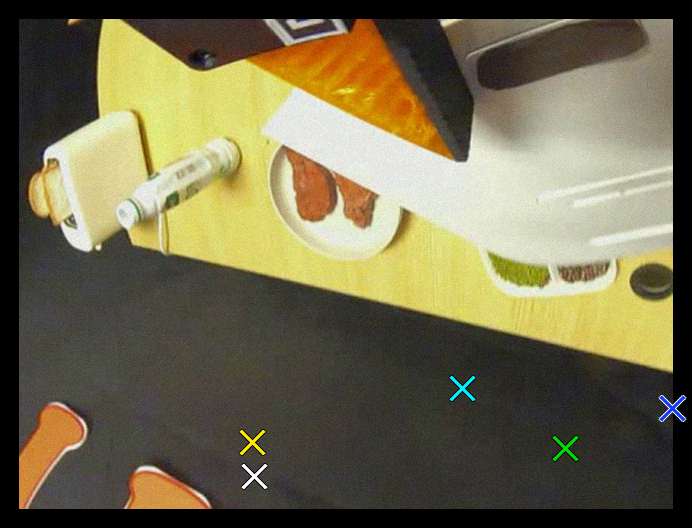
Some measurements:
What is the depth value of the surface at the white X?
around 574 mm
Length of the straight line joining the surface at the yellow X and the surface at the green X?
around 434 mm
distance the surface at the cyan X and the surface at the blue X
around 332 mm
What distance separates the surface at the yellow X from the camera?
around 622 mm
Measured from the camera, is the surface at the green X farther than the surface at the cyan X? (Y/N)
N
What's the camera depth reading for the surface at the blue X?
around 565 mm
